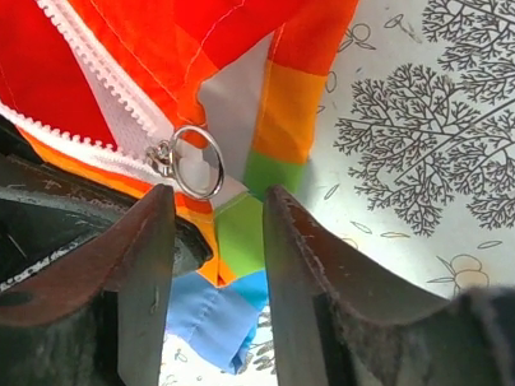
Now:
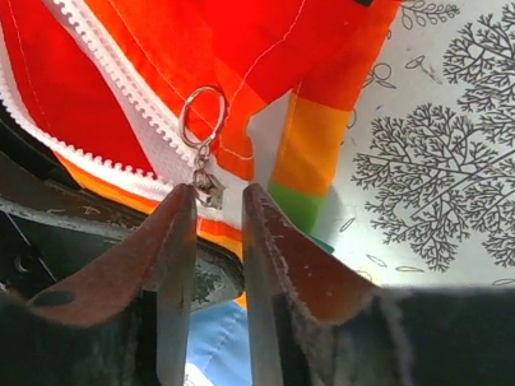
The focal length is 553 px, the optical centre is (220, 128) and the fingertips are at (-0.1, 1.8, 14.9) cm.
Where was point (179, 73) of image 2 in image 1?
[142, 42]
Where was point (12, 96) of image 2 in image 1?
out of view
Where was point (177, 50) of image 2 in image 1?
[140, 18]
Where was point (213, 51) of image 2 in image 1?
[174, 18]
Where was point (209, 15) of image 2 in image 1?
out of view
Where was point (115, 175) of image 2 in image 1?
[75, 147]
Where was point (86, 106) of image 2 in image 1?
[53, 80]
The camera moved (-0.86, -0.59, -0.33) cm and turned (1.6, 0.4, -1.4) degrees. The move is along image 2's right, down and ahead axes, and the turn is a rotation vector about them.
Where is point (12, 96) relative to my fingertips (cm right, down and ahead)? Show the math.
In image 1: out of view, so can't triangulate
Depth by eye ≈ 19.3 cm
Right of the camera = (x - centre x) · depth / focal length = (12 - 220) · 19.3 / 553 = -7.3 cm
Down from the camera = (y - centre y) · depth / focal length = (96 - 128) · 19.3 / 553 = -1.1 cm
Offset = (right, down, depth) - fingertips = (-7.3, -1.1, 19.3) - (-0.1, 1.8, 14.9) = (-7.2, -2.9, 4.4) cm
Between the fingers? no
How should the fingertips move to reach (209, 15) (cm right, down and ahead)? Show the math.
In image 1: out of view, so can't triangulate
Depth by eye ≈ 17.7 cm
Right of the camera = (x - centre x) · depth / focal length = (209 - 220) · 17.7 / 553 = -0.4 cm
Down from the camera = (y - centre y) · depth / focal length = (15 - 128) · 17.7 / 553 = -3.6 cm
Offset = (right, down, depth) - fingertips = (-0.4, -3.6, 17.7) - (-0.1, 1.8, 14.9) = (-0.3, -5.4, 2.8) cm
Between the fingers? no
